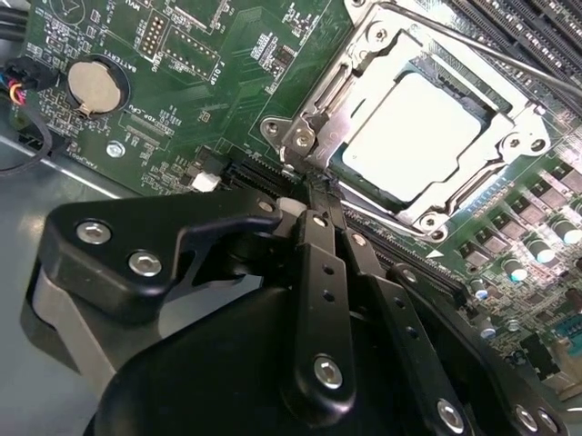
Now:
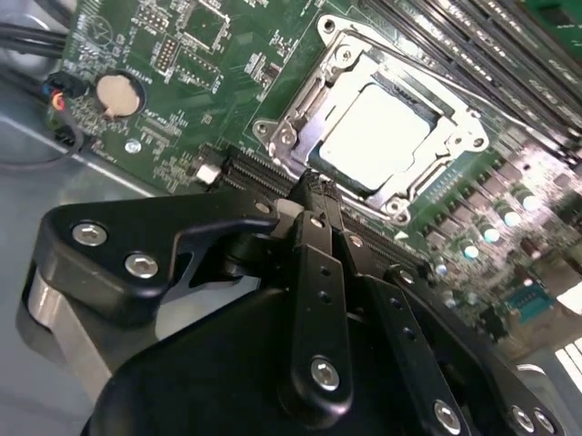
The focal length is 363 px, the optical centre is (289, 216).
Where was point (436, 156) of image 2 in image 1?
[485, 162]
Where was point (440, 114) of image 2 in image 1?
[495, 110]
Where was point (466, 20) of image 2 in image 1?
out of view
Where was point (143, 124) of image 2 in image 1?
[127, 123]
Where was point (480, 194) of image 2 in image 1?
[535, 207]
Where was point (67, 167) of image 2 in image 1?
[37, 174]
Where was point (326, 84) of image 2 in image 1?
[354, 73]
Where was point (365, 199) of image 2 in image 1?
[395, 213]
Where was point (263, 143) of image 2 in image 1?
[273, 145]
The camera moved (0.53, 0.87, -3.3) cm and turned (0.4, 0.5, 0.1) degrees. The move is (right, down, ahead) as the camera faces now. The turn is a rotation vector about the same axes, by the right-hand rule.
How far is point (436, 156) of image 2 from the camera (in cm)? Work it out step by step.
In image 1: (485, 162)
Lens distortion: small
With the camera's turn undone = (485, 162) rotated by (-0.4, -0.5, -0.1) degrees = (481, 164)
Disparity in x = 481 − 436 = 45 px
Pixels from centre = 481 − 289 = 192 px
Depth = (focal length × move right − pixels from centre × move ahead) ÷ disparity = (363 × 0.53 − 192 × (-3.3)) ÷ 45 = (192.39 − (-633.6)) ÷ 45 = 825.99 ÷ 45 = 18.4 cm
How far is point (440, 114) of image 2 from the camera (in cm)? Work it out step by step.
In image 1: (495, 110)
Lens distortion: small
With the camera's turn undone = (495, 110) rotated by (-0.4, -0.5, -0.1) degrees = (490, 113)
Disparity in x = 490 − 440 = 50 px
Pixels from centre = 490 − 289 = 201 px
Depth = (focal length × move right − pixels from centre × move ahead) ÷ disparity = (363 × 0.53 − 201 × (-3.3)) ÷ 50 = (192.39 − (-663.3)) ÷ 50 = 855.69 ÷ 50 = 17.1 cm
